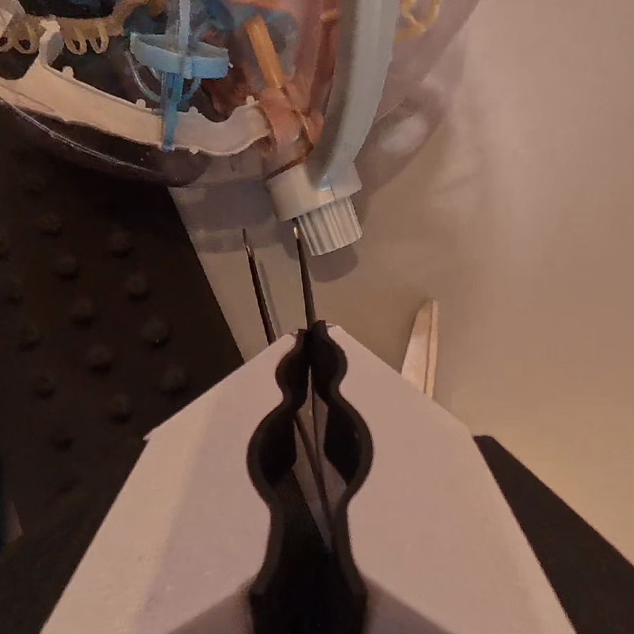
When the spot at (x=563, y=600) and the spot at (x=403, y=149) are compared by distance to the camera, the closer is the spot at (x=563, y=600).
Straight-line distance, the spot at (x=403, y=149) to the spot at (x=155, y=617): 0.218m.
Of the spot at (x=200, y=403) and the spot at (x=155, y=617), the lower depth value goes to the spot at (x=155, y=617).
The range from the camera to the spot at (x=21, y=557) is 0.069m.
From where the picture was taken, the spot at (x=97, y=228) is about 0.239m away.
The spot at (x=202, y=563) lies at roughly 0.069m from the camera.
